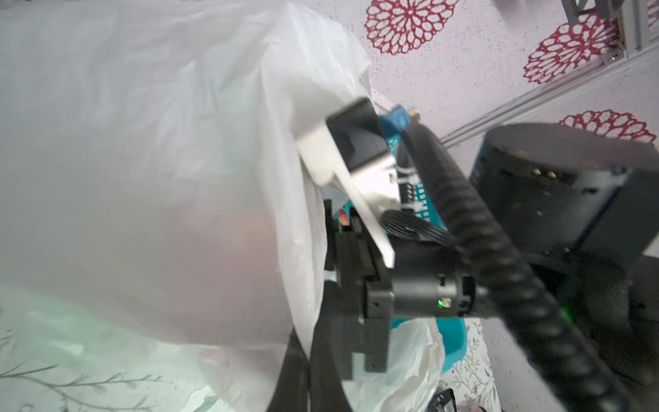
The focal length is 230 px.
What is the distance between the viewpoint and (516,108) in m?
0.650

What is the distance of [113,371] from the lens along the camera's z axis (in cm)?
20.2

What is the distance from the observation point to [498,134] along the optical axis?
0.387 ft

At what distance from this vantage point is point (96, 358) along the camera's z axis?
0.198 meters

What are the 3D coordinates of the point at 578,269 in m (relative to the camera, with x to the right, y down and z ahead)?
(0.119, 0.027, 0.102)

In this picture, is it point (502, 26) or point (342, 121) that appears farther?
point (502, 26)

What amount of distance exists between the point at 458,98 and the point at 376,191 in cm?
68.5

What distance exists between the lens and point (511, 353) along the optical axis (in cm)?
55.9

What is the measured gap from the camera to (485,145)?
0.115 m

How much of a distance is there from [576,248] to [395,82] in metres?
0.582

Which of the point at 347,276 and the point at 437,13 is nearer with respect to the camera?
the point at 347,276

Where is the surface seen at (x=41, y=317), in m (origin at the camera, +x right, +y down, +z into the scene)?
(-0.221, 0.087, 0.187)

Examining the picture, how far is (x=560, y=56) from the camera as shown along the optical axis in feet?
1.729

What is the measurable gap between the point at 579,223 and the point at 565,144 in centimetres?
3.4

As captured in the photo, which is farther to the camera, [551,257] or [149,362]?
[149,362]

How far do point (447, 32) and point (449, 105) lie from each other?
223 mm

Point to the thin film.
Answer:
(142,179)

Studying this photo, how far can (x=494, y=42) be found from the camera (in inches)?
19.69
